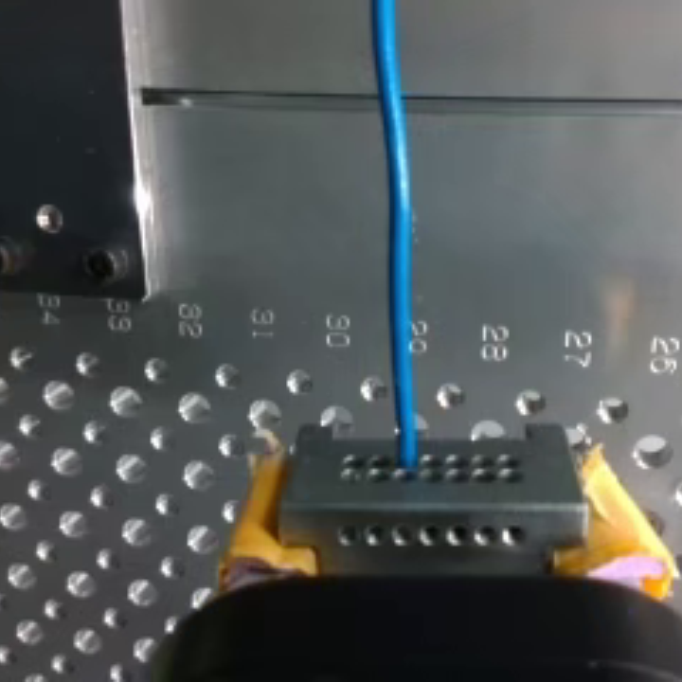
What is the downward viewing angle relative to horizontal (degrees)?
67
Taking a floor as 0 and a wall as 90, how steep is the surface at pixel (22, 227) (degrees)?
4
